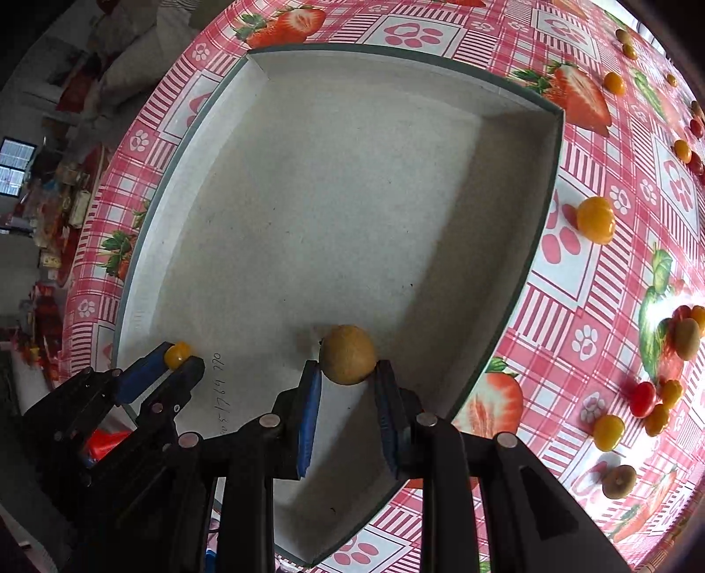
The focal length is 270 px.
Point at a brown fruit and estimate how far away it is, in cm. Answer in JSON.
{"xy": [346, 357], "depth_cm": 11.0}
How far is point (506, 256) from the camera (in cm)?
10.7
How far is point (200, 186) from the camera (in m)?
0.169
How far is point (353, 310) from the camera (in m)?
0.132
